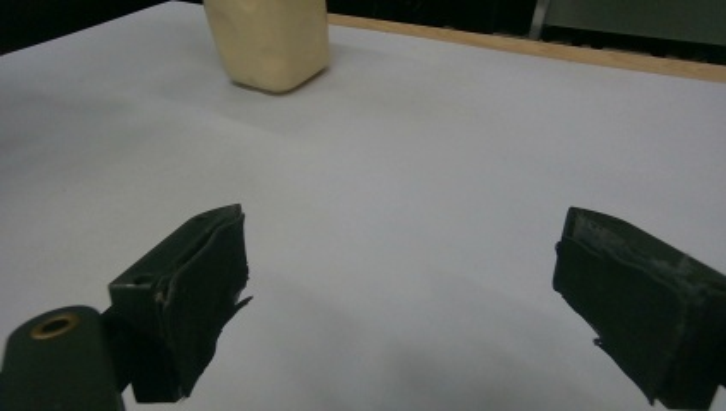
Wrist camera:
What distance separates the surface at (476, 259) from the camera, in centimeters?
About 19.0cm

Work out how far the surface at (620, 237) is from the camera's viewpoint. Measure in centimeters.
About 7.2cm

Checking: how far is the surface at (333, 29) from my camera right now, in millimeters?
About 454mm

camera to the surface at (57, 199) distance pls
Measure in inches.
About 9.6in

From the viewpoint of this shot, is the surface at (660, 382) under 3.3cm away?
No

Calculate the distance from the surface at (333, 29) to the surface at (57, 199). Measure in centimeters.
About 34.0cm

